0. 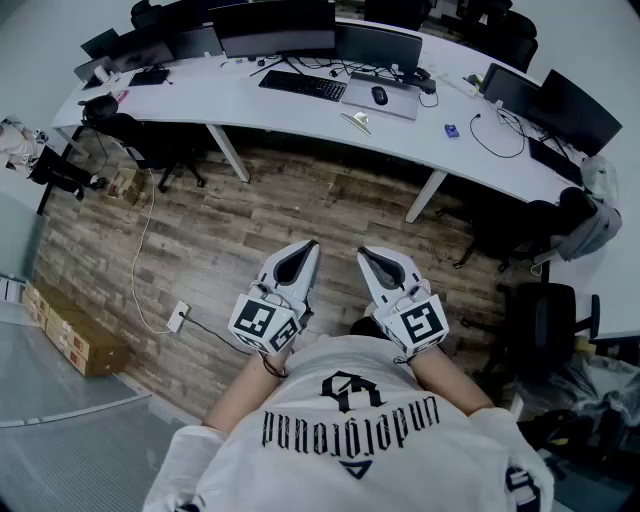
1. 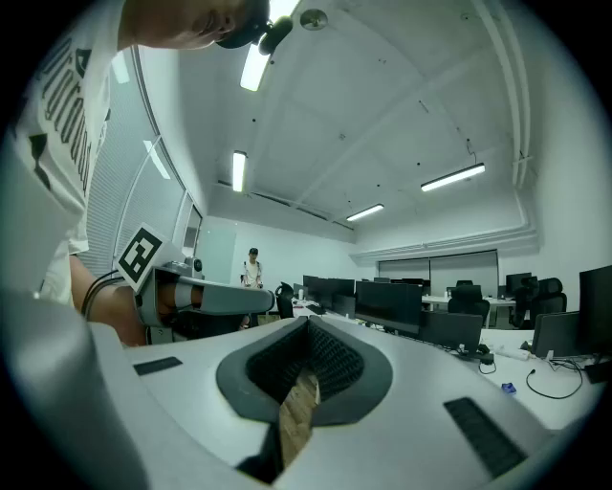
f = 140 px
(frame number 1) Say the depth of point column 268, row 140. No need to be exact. 2.4 m
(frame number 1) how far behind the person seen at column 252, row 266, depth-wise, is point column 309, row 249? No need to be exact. 2.1 m
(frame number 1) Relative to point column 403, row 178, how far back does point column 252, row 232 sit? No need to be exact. 1.1 m
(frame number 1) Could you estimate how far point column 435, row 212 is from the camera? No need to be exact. 2.9 m
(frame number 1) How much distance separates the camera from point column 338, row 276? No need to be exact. 4.9 m
